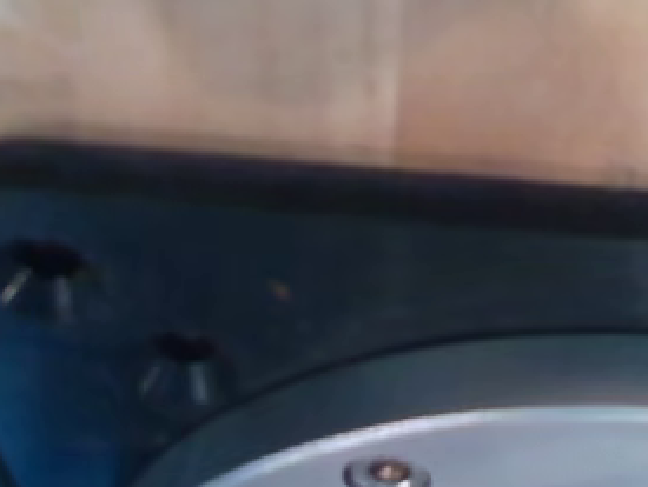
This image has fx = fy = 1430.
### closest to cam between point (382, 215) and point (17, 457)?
point (382, 215)

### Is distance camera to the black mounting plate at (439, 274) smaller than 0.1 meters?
no

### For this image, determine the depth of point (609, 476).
~0.136 meters

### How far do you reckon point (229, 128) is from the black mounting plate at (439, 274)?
~0.023 meters

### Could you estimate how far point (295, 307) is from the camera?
~0.138 meters

